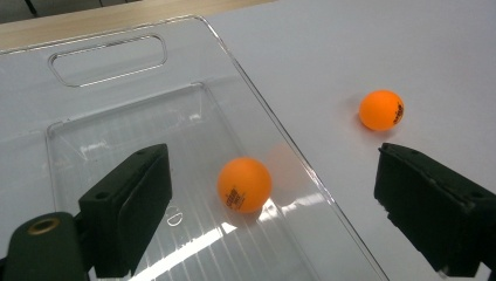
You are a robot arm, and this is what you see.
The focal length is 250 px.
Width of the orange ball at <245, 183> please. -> 3.8 cm.
